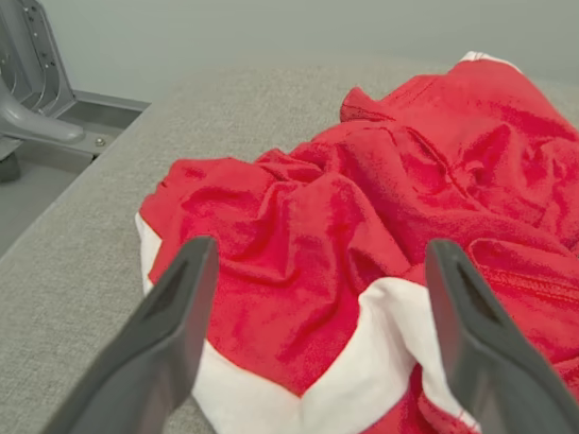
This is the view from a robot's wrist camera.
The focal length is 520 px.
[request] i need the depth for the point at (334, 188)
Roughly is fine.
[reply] 9 inches
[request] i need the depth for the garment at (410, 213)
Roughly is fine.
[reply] 8 inches
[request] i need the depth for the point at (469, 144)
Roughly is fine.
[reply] 10 inches
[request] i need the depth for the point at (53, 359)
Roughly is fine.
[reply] 9 inches
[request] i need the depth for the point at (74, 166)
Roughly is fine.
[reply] 36 inches
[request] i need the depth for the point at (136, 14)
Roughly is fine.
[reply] 32 inches
